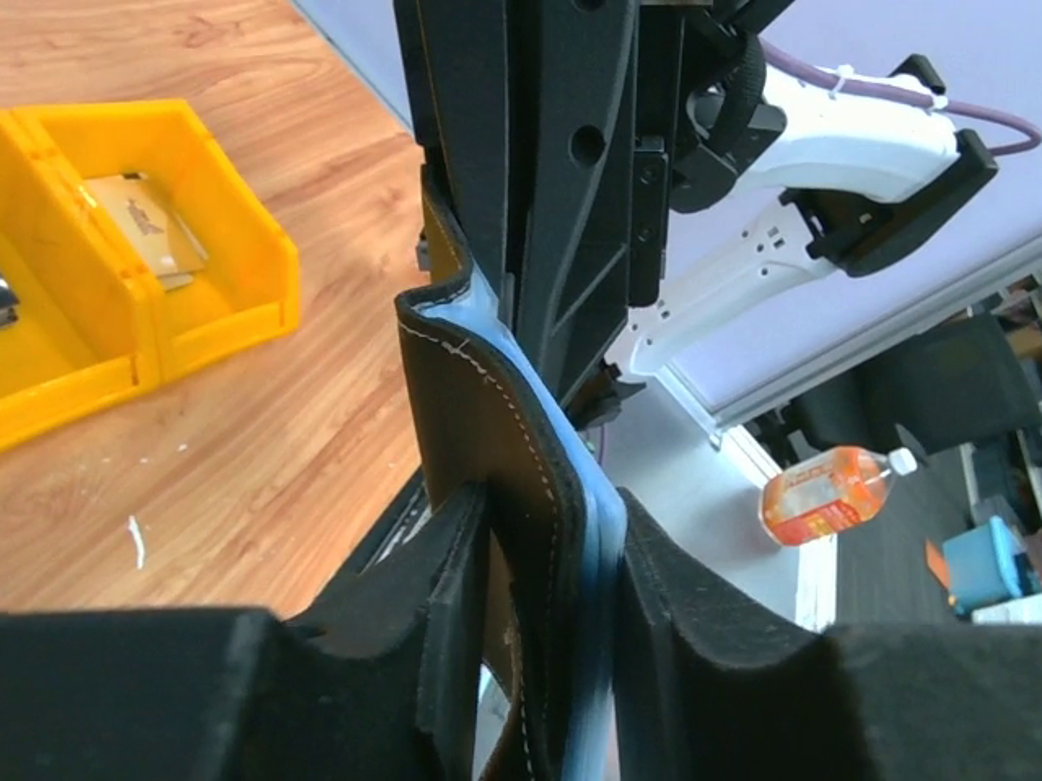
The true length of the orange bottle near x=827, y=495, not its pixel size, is 0.204 meters.
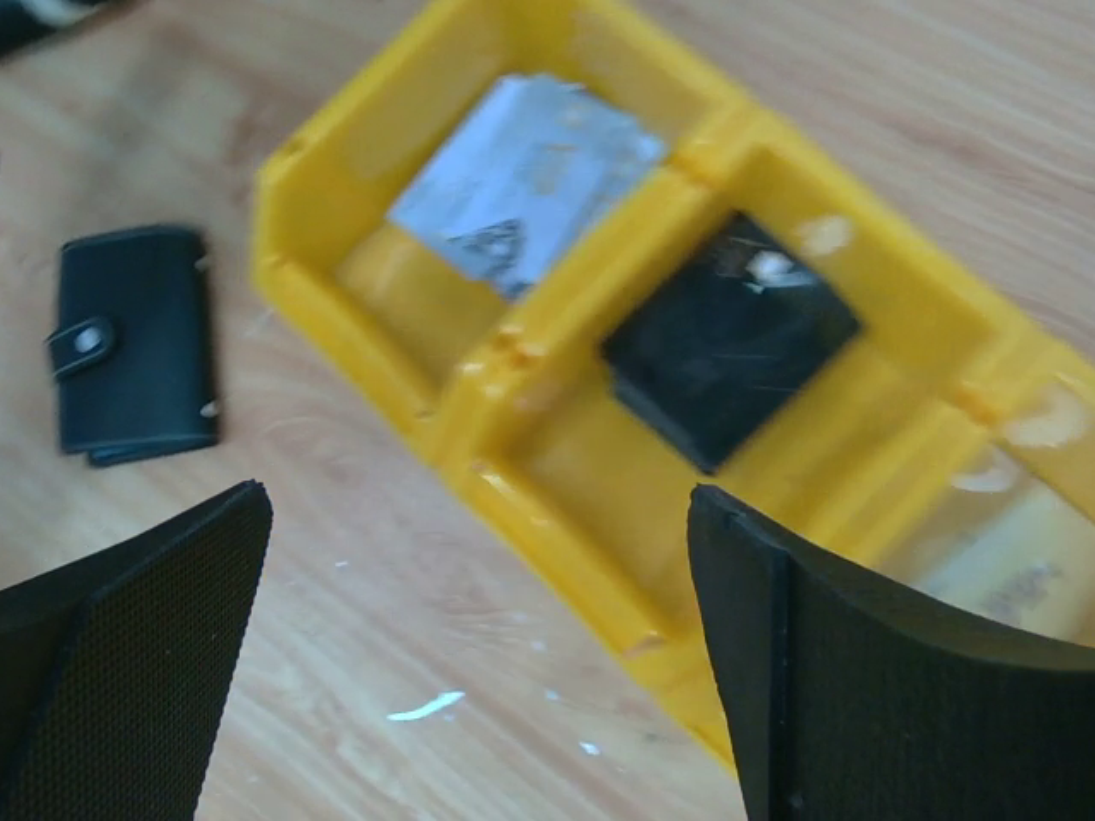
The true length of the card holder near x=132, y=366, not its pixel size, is 0.109 meters.
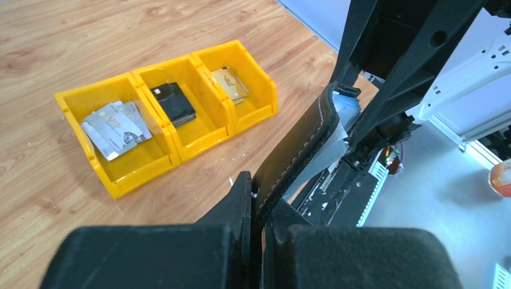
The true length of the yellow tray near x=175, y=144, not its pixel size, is 0.362 meters.
